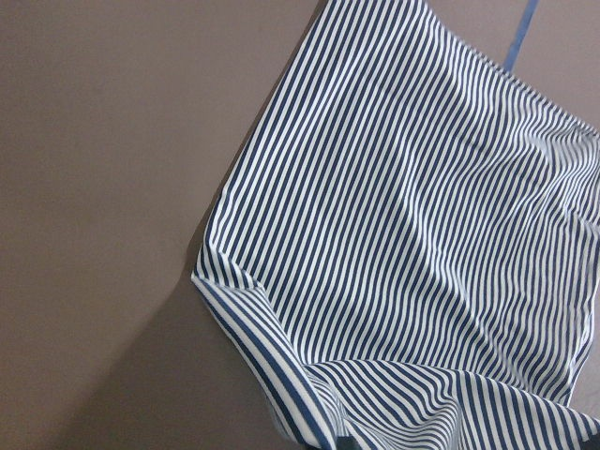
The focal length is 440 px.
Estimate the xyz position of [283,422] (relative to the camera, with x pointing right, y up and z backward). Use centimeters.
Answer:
(-0.7, -8.1, -18.1)

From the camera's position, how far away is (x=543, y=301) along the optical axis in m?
0.373

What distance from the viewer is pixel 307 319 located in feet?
1.023

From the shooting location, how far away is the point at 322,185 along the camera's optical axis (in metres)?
0.325

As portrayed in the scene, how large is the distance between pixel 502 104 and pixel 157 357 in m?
0.339

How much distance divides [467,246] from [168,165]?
0.794 ft

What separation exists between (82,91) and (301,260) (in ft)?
0.607

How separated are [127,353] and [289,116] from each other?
19.8 centimetres

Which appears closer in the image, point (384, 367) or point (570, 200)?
point (384, 367)

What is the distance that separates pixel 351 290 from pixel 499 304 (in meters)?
0.135

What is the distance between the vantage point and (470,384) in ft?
1.037

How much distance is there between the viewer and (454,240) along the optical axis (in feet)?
1.165

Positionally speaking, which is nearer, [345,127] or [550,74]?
[345,127]

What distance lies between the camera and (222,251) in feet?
0.980

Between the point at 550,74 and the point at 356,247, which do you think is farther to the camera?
the point at 550,74

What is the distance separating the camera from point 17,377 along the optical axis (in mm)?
266

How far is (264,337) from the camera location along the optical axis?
0.771 ft

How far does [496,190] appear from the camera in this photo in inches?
14.48

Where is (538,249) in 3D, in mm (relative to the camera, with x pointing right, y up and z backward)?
(206, -19, -376)

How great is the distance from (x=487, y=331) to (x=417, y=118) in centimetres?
18.3

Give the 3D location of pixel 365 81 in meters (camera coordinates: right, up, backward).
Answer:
(0.050, 0.114, -0.340)
